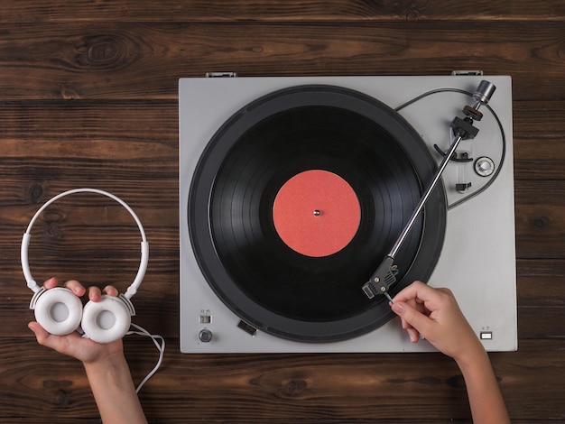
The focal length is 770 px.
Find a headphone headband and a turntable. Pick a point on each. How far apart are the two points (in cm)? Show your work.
Headphone headband: pixel (84, 190), depth ≈ 95.4 cm
Turntable: pixel (338, 210), depth ≈ 91.6 cm
Difference across the image ≈ 31.2 cm
Depth difference = 95.4 − 91.6 = 3.8 cm
Total distance = √(difference across the image² + depth difference²) = √(31.2² + 3.8²) = 31.4 cm
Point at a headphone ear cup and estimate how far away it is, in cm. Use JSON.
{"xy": [106, 319], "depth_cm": 90.5}
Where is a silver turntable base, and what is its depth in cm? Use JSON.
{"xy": [466, 216], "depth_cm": 93.3}
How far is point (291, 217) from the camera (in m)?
0.917
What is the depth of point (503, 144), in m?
0.939
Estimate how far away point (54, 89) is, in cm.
101.0
